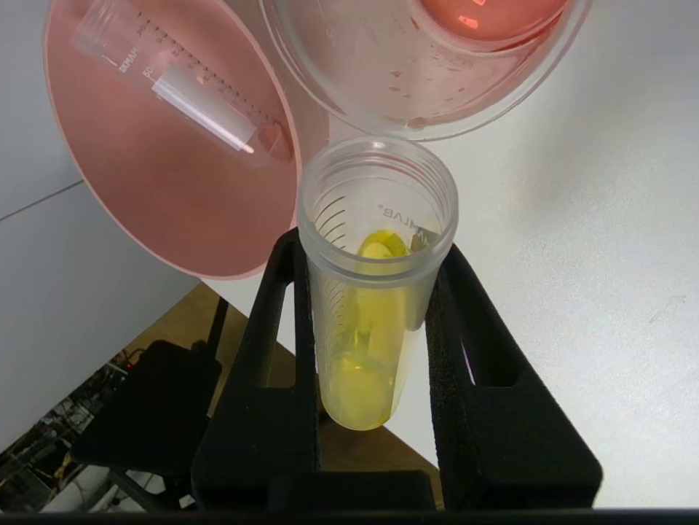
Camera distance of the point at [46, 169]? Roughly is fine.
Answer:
35 centimeters
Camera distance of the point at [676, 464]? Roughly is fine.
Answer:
28 centimeters
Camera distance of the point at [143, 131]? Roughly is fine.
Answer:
27 centimeters
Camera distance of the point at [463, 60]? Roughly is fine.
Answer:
21 centimeters
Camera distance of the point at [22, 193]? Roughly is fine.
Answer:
35 centimeters
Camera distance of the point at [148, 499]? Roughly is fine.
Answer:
110 centimeters
